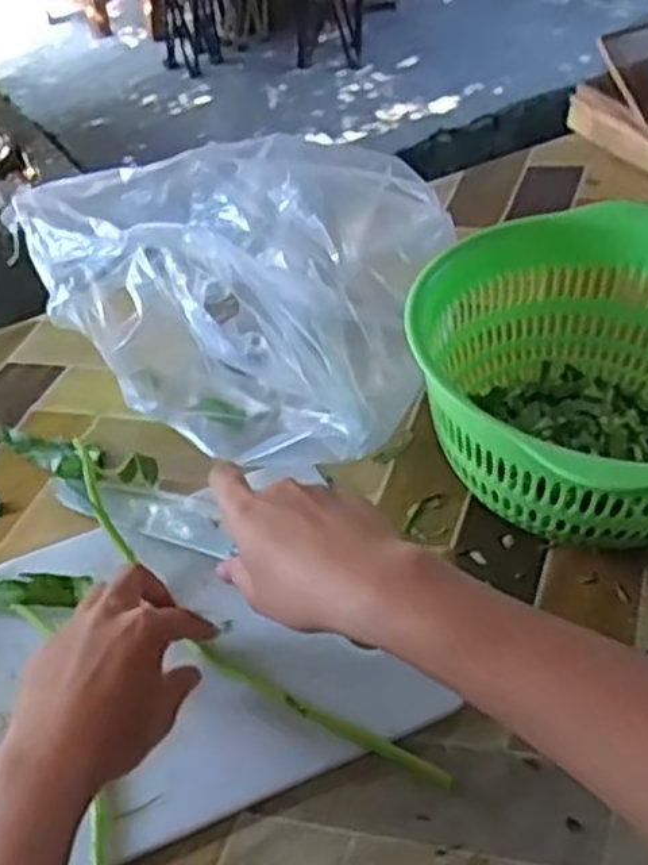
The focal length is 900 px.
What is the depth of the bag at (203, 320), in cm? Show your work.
Edges: (4, 219), (454, 222)
Actual size ~ 31.6 cm
Size in pixels = sqrt((454 - 4)**2 + (222 - 219)**2) = 450 px
Distance from the camera = focal length * actual size / size in pixels = 900 * 31.6 / 450 = 63.2 cm
